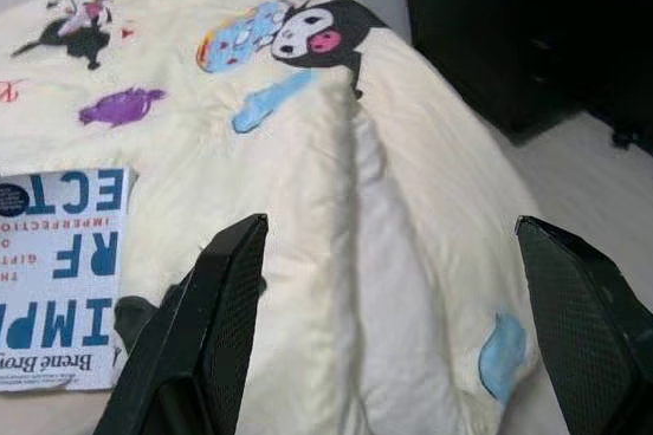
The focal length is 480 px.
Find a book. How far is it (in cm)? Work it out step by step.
Position in the image: (47, 260)
Edge pixels: (50, 173), (50, 388)
Apparent size = 388 - 173 = 215 px
True size ≈ 18.9 cm
Distance = focal length · true size / apparent size = 480 · 18.9 / 215 = 42.2 cm
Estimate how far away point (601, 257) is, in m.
0.087
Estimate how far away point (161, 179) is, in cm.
44.7
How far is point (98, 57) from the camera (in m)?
0.744
